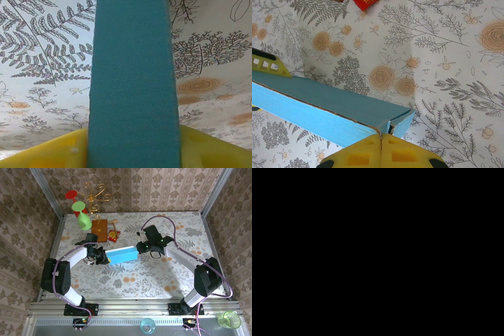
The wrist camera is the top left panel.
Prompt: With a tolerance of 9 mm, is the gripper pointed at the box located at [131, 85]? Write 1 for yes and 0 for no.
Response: 0

